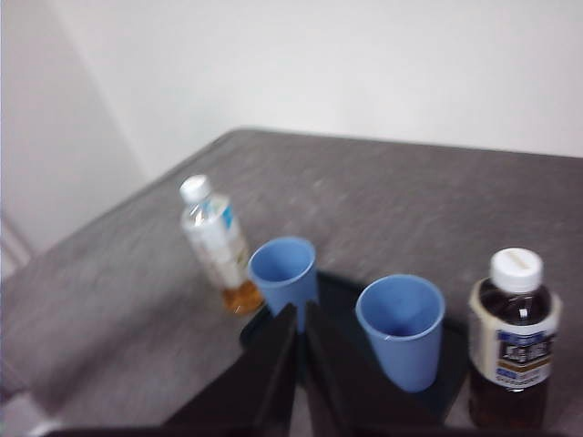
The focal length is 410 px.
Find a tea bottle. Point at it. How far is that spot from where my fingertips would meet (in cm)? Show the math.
Where the fingertips would meet: pixel (302, 315), depth ≈ 12.3 cm
Tea bottle: pixel (514, 336), depth ≈ 29.7 cm
Forward = object depth - fingertip depth = 29.7 - 12.3 = 17.4 cm
Right of the fingertips ≈ 15.4 cm
Down from the fingertips ≈ 5.6 cm
Distance = sqrt(forward^2 + right^2 + down^2) = sqrt(17.4^2 + 15.4^2 + 5.6^2) = 23.9 cm
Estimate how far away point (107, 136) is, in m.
1.405
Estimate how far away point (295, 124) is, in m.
1.047
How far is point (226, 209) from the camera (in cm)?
50.9
